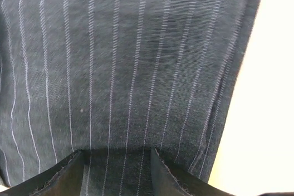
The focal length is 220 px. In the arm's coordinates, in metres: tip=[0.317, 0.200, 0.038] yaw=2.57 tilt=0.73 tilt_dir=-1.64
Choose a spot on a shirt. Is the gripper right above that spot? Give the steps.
Shirt: pixel (113, 64)
Where the gripper would land: (116, 154)
Offset right in the picture ≈ 0.003 m
Offset up in the picture ≈ 0.059 m
Picture right, in the arm's axes = (cos(yaw), sin(yaw)) = (cos(2.57), sin(2.57)) = (-0.841, 0.541)
Picture up, in the arm's axes = (-sin(yaw), cos(yaw)) = (-0.541, -0.841)
Move = offset right × picture right + offset up × picture up = 0.003 × (-0.841, 0.541) + 0.059 × (-0.541, -0.841) = (-0.034, -0.048) m
Goal = tip + move = (0.317, 0.200) + (-0.034, -0.048) = (0.283, 0.152) m
Length of the move = √((-0.034)² + (-0.048)²) = 0.059 m
Lined up (within 0.02 m)? 0.059 ≥ 0.02, so no
